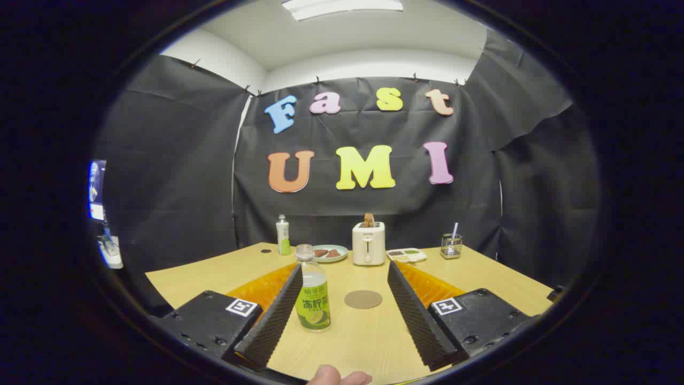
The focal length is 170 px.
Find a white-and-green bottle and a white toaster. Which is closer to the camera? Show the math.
White-and-green bottle: pixel (282, 235), depth: about 72.6 cm
White toaster: pixel (368, 243), depth: about 60.2 cm
Depths: 60.2 < 72.6
Closer to the camera: white toaster
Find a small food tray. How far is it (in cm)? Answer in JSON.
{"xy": [407, 255], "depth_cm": 63.4}
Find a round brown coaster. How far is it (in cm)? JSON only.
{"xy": [363, 299], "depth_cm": 33.9}
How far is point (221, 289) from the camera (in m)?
0.295
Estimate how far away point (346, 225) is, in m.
0.920
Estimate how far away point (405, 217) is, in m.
0.890
